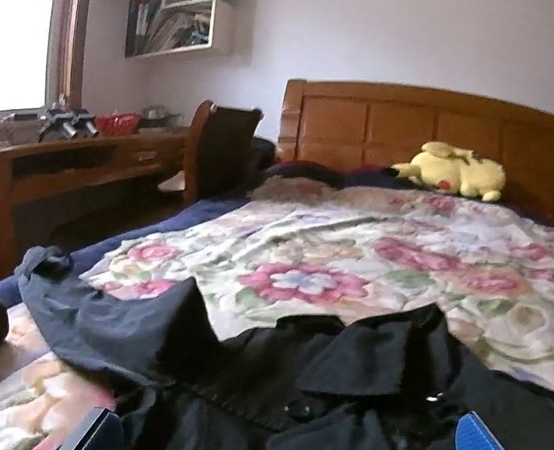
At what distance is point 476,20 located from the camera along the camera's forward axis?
1571 millimetres

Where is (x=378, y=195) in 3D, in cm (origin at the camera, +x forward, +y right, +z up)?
(148.2, 36.7, 11.3)

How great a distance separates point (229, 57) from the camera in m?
2.043

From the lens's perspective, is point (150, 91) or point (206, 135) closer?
point (206, 135)

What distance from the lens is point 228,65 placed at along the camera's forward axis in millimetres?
2056

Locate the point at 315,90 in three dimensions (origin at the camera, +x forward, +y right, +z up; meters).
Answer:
(1.881, 0.175, 0.643)

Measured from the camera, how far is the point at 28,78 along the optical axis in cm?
155.3

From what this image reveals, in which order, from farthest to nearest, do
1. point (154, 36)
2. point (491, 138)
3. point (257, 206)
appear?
point (154, 36)
point (491, 138)
point (257, 206)

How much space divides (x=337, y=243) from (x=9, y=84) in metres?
1.586

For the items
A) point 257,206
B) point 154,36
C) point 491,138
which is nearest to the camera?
point 257,206

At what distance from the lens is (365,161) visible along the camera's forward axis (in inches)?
70.47

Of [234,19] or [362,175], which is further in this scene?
[234,19]

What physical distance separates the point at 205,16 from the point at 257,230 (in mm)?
1432

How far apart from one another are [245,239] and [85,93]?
4.675ft

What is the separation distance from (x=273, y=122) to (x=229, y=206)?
2.972 feet

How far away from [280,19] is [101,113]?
3.272ft

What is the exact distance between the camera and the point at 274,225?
104.4 cm

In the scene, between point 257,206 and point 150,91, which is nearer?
point 257,206

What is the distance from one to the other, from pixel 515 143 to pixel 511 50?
17.64 inches

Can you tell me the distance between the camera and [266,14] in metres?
1.933

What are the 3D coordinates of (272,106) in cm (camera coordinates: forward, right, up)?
(201.1, -2.3, 59.3)

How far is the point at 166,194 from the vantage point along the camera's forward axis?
1622 millimetres

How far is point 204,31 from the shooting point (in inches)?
74.41
